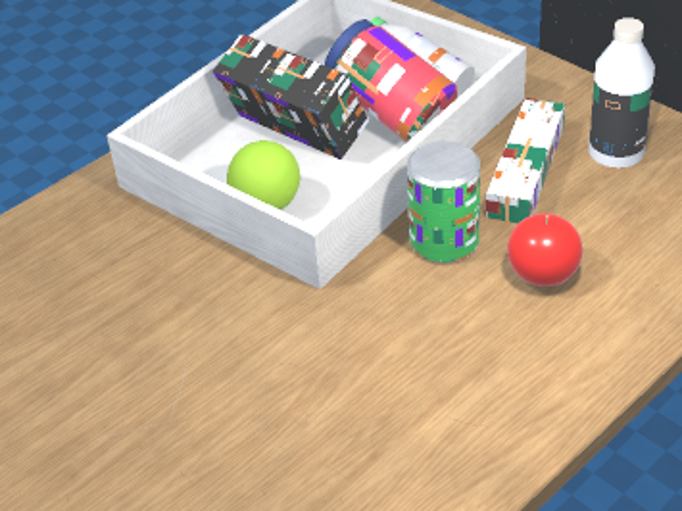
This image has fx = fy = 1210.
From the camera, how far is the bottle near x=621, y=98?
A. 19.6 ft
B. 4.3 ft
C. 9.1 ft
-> B
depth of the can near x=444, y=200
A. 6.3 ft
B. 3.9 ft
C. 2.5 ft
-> B
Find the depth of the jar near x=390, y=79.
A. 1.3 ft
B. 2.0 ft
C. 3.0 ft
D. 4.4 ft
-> D
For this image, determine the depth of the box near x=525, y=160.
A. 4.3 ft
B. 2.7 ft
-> A
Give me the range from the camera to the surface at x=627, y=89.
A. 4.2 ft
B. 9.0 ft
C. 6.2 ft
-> A
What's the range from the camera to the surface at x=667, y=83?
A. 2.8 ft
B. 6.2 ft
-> B
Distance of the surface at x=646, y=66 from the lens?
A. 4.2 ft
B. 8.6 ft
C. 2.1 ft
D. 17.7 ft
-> A
